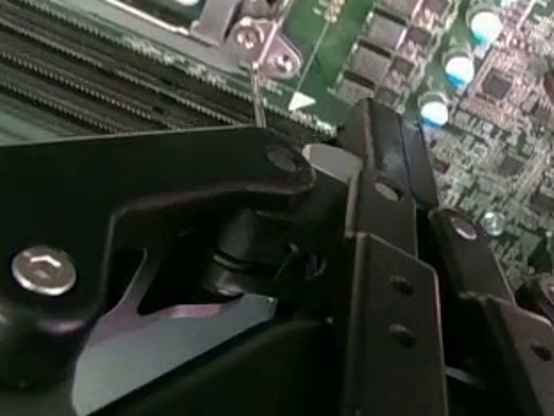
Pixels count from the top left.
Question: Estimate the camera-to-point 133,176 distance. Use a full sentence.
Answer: From the viewpoint of this photo, point 133,176 is 0.10 m away.

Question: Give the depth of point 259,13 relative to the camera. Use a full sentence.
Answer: In this image, the depth of point 259,13 is roughly 0.20 m.

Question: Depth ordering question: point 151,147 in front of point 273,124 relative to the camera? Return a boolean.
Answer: true

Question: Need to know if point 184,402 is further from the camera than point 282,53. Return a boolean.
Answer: false

